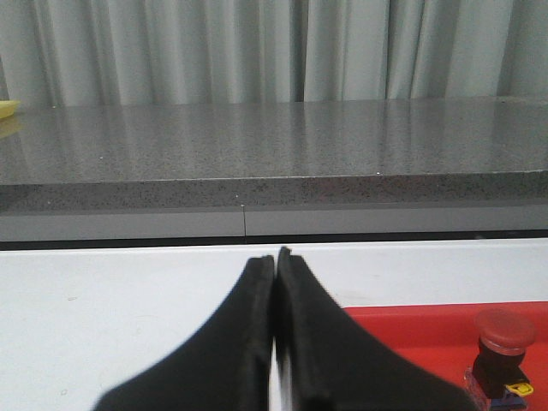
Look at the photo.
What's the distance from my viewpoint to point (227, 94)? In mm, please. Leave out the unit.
1174

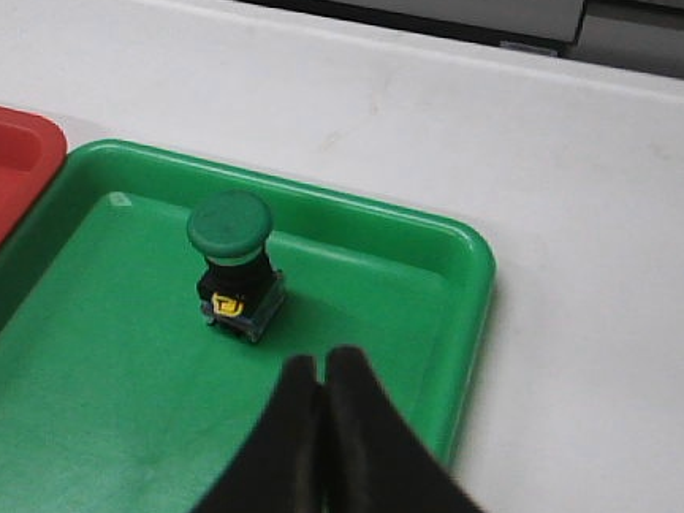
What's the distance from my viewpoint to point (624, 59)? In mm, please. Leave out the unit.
531

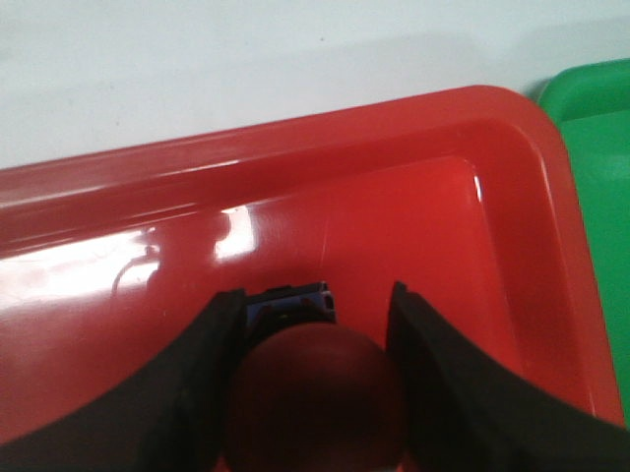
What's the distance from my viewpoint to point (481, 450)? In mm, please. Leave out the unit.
68

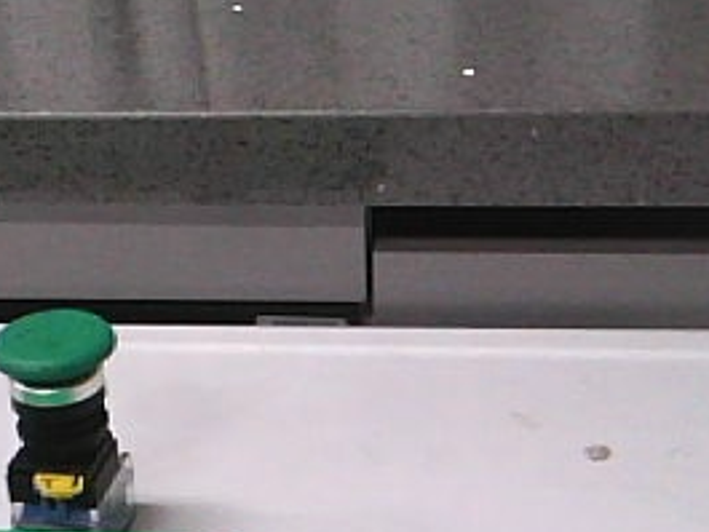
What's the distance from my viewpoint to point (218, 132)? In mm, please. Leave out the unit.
518

